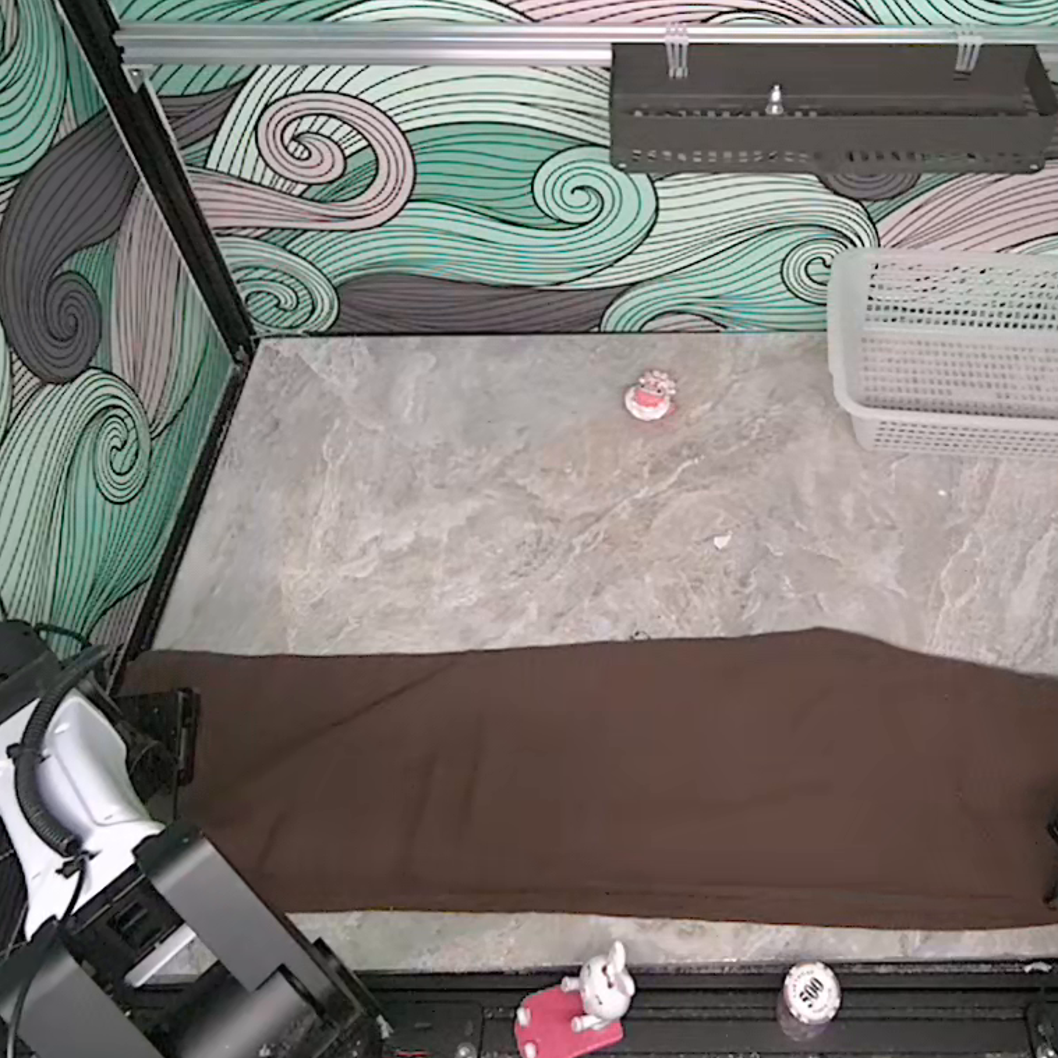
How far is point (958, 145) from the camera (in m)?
0.949
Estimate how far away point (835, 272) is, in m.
1.186
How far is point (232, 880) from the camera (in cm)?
43.1
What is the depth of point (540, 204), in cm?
115.4
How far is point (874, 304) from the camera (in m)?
1.242
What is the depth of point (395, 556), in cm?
104.5
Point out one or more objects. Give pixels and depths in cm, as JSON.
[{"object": "small pink white cupcake toy", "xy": [653, 399], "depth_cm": 114.7}, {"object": "white plastic laundry basket", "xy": [937, 353], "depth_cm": 123.0}, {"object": "pink card with bunny figure", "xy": [566, 1022], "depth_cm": 72.5}]
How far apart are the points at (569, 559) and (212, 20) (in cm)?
63.3
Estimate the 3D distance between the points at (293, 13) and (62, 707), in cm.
69.7
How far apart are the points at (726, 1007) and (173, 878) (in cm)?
50.9
